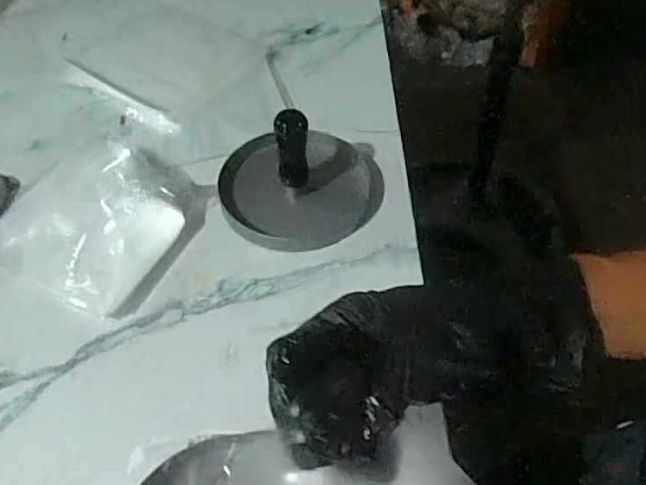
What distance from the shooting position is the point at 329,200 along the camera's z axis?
0.435m

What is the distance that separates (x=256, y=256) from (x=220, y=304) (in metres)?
0.043

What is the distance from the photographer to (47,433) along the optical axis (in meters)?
0.329

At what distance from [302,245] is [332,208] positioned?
0.040 metres

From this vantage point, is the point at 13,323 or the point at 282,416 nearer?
the point at 282,416

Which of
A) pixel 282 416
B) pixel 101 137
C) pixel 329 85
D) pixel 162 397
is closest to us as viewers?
pixel 282 416

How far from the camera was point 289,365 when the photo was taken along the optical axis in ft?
0.837

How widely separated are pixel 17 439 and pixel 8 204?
180 millimetres

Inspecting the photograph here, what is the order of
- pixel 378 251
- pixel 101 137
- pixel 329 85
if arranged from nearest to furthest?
pixel 378 251, pixel 101 137, pixel 329 85

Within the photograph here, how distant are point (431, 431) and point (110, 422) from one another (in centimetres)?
17.9

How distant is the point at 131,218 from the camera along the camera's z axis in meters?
0.390

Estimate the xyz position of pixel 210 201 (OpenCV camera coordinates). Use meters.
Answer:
(-0.083, -0.030, 0.434)

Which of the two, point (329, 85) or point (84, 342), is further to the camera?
point (329, 85)

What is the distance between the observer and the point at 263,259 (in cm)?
40.1

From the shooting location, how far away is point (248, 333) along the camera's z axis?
1.205 ft

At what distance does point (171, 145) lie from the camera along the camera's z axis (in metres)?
0.469

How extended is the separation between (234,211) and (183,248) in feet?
0.146

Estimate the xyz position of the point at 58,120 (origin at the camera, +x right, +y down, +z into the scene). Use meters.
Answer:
(-0.216, -0.099, 0.483)

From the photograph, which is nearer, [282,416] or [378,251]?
[282,416]

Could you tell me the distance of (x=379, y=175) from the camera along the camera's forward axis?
1.477 feet

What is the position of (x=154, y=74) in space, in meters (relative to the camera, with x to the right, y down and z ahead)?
(-0.142, -0.142, 0.499)

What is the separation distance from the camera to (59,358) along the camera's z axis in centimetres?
35.7

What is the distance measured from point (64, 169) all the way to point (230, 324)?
0.191m
